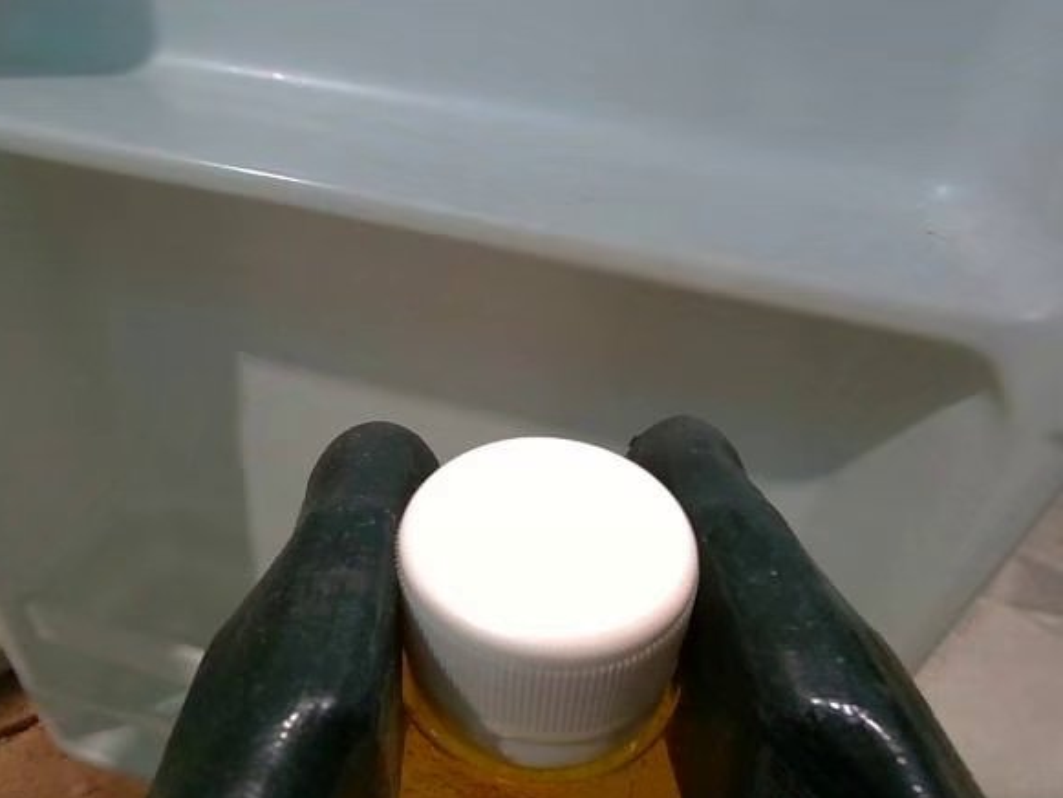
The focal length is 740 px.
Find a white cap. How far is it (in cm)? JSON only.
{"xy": [547, 557], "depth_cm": 6.7}
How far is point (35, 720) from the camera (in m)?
0.491
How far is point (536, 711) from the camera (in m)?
0.064
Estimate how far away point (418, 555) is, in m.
0.067
